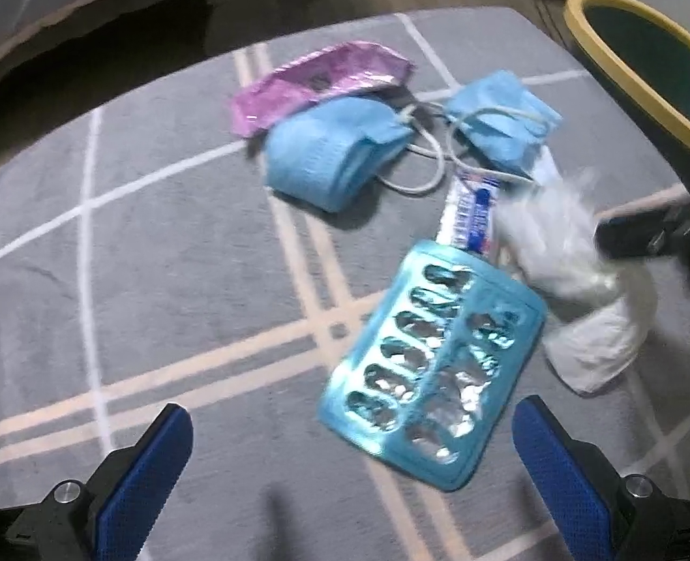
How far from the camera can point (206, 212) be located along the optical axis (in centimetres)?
20.7

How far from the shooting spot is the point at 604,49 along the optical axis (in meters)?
0.220

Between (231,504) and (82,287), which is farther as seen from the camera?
(82,287)

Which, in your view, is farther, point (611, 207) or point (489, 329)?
point (611, 207)

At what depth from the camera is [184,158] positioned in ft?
0.729

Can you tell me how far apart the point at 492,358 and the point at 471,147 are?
0.127 meters

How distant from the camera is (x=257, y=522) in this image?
0.144 m

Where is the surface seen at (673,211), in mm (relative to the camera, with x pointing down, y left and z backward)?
(-27, -120, -109)

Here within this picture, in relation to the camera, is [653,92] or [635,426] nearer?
[635,426]

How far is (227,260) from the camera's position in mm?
195

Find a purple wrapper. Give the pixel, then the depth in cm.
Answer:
(319,81), 21.9 cm

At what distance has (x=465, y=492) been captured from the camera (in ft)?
0.481

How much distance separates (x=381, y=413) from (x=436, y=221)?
101 millimetres

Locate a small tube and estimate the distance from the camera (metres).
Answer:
[469,212], 0.192 metres

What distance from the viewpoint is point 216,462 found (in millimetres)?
155

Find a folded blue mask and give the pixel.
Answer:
(332, 160)

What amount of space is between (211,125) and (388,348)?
0.176 m

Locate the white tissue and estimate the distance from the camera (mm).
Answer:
(570, 261), 169 mm

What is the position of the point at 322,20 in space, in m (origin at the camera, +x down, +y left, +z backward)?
(-0.508, 0.047, -0.667)

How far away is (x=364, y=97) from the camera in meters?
0.218

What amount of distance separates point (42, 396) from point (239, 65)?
0.251m

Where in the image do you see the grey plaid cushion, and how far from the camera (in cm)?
(107,267), 19.4 cm

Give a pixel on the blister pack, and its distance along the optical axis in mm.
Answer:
[433, 372], 160 mm
